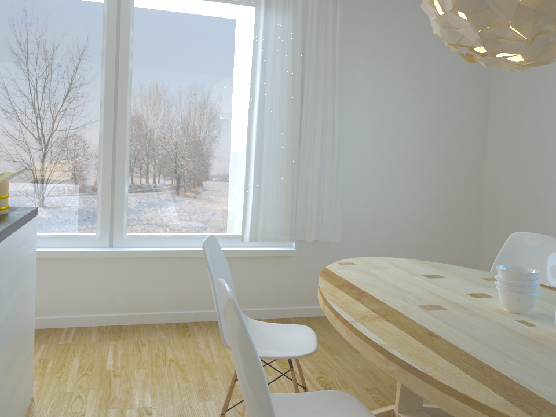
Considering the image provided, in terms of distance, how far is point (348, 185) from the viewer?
4090mm

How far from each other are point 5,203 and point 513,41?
82.1 inches

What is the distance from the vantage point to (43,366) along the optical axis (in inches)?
116

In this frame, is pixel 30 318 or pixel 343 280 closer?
pixel 343 280

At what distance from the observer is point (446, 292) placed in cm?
214

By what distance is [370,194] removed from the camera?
4.15 meters

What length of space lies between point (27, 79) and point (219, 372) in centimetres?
232

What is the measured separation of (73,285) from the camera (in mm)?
3589

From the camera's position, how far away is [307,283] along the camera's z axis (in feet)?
13.4

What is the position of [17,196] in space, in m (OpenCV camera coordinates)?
(-1.78, -0.08, 3.51)

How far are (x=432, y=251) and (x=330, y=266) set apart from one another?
2.10 metres

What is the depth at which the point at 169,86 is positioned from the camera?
3705mm

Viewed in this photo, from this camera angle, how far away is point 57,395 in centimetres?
263

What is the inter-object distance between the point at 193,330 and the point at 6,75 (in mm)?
2159

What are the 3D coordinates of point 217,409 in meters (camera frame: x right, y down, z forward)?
(-0.30, 0.99, 2.57)

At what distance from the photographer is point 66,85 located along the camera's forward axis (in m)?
3.51

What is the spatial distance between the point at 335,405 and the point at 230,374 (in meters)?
1.41

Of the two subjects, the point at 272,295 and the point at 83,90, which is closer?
the point at 83,90

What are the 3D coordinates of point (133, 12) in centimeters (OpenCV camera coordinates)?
(-102, -139, 356)

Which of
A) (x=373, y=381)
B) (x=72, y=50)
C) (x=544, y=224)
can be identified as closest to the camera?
(x=373, y=381)

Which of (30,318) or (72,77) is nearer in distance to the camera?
(30,318)

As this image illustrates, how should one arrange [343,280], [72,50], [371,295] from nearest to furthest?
[371,295], [343,280], [72,50]

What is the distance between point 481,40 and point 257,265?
8.71 feet
